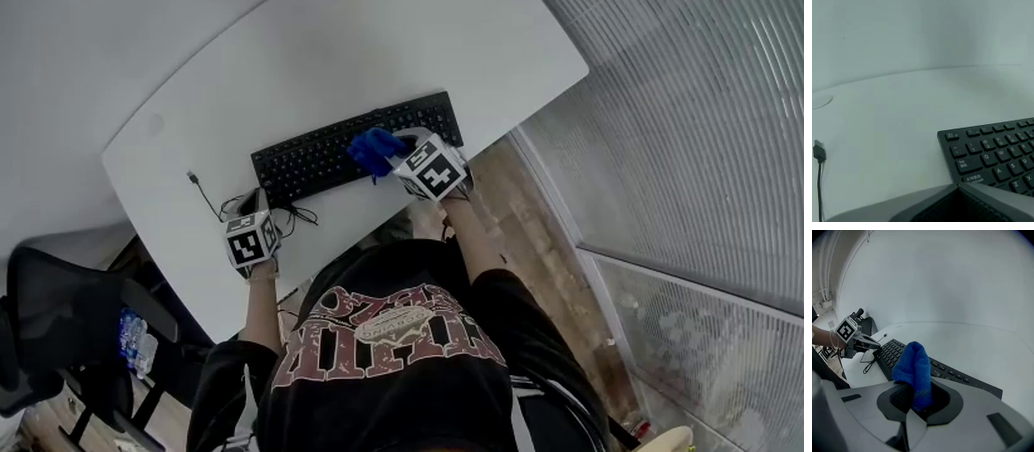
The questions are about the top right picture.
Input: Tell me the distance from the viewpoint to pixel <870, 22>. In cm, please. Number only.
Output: 31.3
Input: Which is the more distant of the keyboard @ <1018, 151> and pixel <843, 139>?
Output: pixel <843, 139>
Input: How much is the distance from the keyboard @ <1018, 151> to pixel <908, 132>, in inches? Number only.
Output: 6.2
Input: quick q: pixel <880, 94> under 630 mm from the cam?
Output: Yes.
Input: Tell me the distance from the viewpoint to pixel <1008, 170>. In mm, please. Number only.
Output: 114
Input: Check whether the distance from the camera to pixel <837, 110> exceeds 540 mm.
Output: No.
